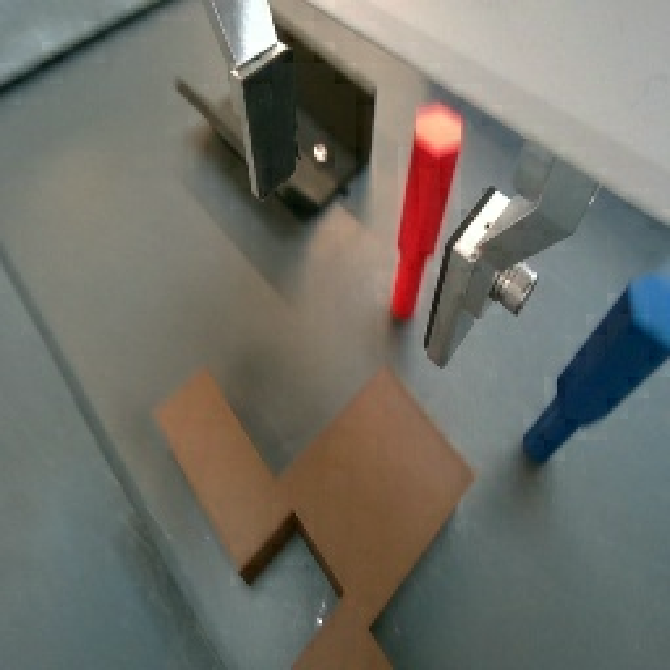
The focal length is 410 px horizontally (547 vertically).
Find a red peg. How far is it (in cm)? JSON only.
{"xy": [438, 132], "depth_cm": 17.5}
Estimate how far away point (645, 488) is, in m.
0.215
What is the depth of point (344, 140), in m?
0.313
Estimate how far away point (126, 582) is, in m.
0.179
